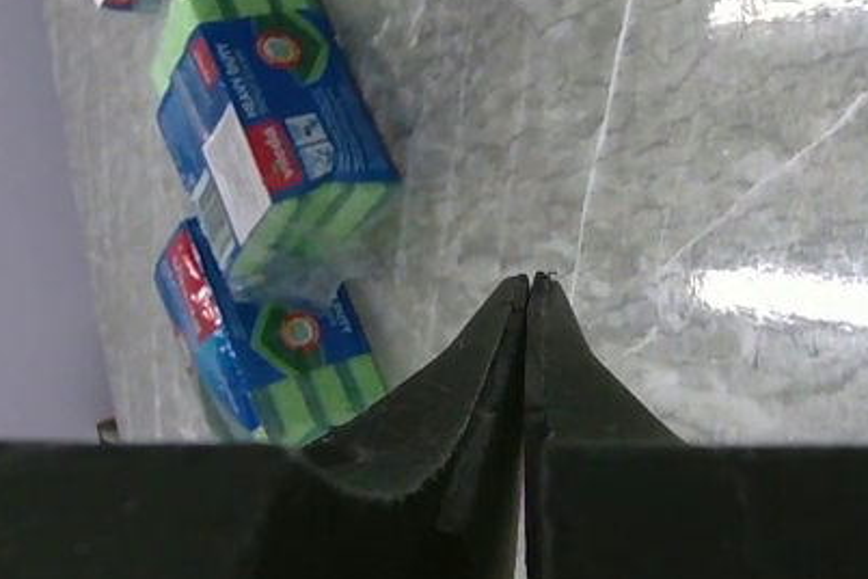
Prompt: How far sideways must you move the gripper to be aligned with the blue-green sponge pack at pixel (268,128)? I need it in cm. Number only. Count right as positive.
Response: -11.5

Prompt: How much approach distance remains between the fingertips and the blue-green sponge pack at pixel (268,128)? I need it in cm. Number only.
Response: 15.8

